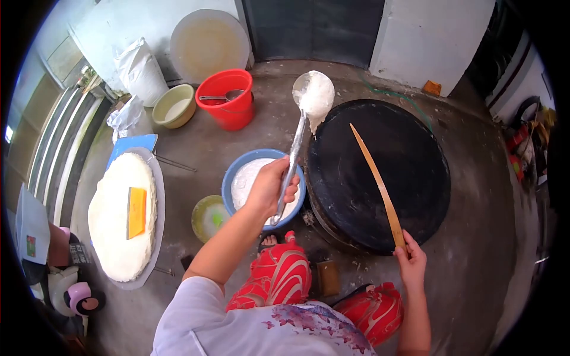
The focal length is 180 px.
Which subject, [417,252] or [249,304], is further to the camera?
[249,304]

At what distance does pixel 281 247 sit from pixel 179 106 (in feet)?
3.489

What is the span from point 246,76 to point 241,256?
85.8 cm

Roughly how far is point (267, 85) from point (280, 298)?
120.1 cm

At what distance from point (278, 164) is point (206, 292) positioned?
25.5cm

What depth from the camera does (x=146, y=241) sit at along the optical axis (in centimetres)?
40.6

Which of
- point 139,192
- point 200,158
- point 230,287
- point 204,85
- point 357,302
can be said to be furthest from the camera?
point 200,158

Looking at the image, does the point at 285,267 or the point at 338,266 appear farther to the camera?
the point at 338,266

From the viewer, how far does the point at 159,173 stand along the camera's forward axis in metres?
0.525

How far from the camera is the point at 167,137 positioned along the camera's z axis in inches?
41.43

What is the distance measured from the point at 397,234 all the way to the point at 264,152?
615 millimetres

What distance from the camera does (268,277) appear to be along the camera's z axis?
1.138 ft

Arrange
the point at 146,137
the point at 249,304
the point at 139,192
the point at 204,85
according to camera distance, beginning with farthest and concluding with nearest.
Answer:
the point at 204,85, the point at 146,137, the point at 139,192, the point at 249,304

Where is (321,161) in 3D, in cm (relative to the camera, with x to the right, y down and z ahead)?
(11.9, -2.1, 57.3)

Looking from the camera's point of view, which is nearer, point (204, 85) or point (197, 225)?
point (197, 225)

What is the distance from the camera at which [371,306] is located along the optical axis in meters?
0.325

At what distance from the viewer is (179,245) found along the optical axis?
738 millimetres

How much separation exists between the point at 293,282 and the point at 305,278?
0.098ft

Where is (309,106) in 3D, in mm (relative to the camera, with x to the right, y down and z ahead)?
(58, -139, 394)

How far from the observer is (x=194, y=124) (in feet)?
3.513

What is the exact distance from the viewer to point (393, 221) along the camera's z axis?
1.148 feet

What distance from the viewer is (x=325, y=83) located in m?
0.377

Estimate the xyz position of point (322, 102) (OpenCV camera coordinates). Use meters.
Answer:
(0.087, -0.150, 0.388)
